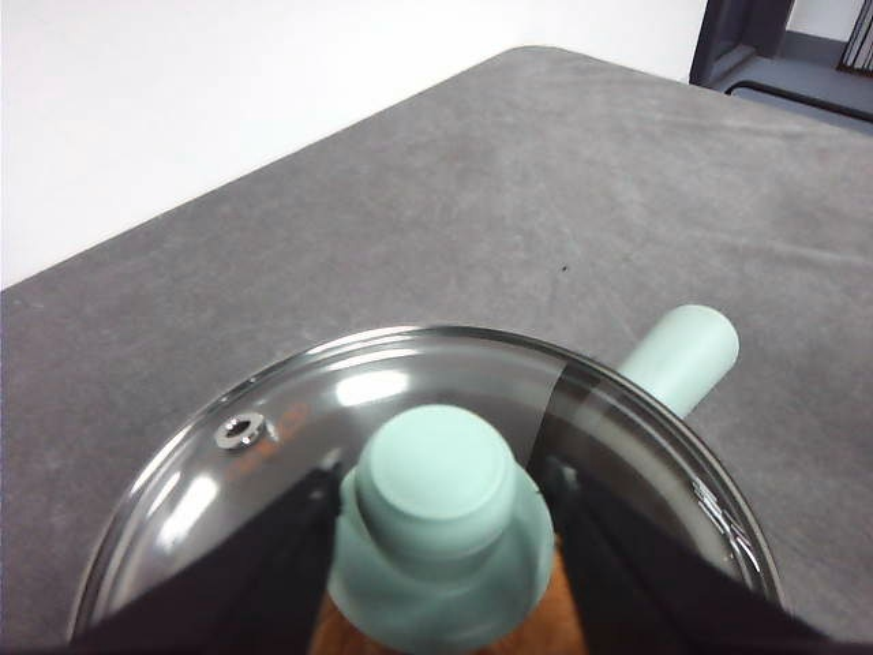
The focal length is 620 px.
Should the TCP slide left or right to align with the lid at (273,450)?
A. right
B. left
B
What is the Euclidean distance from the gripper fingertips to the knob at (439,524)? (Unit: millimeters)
16 mm
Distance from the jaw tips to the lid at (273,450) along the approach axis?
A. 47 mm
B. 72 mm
A
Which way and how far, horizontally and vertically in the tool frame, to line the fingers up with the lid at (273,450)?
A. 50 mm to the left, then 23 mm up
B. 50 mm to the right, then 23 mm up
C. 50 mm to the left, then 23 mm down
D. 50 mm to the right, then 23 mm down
C
